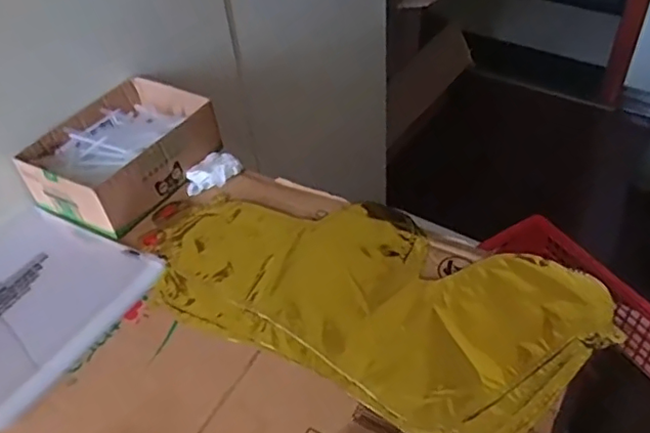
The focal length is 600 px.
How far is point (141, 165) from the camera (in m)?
0.644
